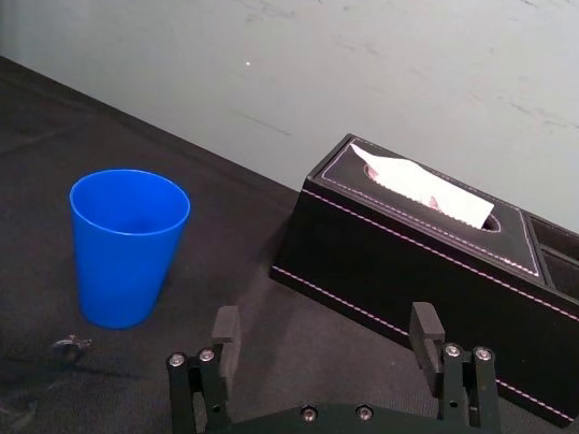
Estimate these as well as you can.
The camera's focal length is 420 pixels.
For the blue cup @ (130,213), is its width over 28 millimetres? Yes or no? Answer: Yes
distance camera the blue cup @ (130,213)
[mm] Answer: 272
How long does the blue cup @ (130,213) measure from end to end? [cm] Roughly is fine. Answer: 9
